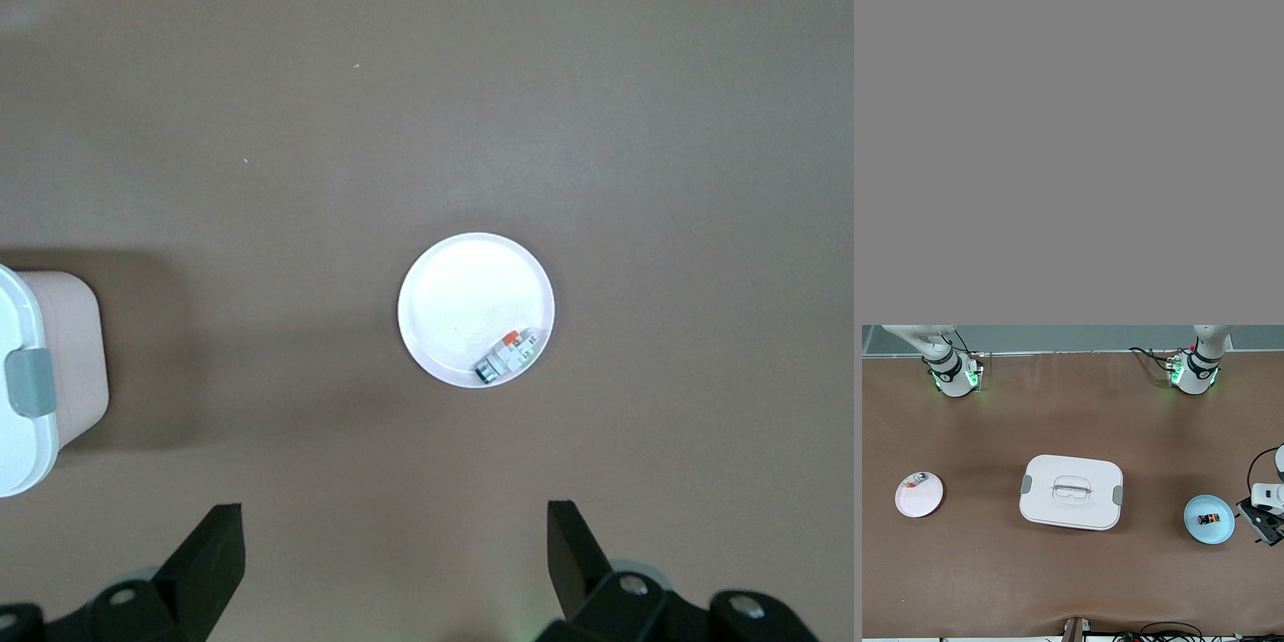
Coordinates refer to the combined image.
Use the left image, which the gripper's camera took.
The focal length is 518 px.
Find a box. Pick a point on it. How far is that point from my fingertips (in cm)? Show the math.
Where the fingertips would meet: pixel (396, 511), depth ≈ 16.4 cm
Box: pixel (34, 388), depth ≈ 48.6 cm
Ahead = object depth − fingertip depth = 48.6 − 16.4 = 32.2 cm
Right of the fingertips ≈ -36.5 cm
Down from the fingertips ≈ 0.2 cm
Distance = √(ahead² + right² + down²) = √(32.2² + (-36.5)² + 0.2²) = 48.7 cm
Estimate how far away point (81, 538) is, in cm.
68.0
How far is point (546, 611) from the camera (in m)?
0.693
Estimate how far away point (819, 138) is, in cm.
58.8
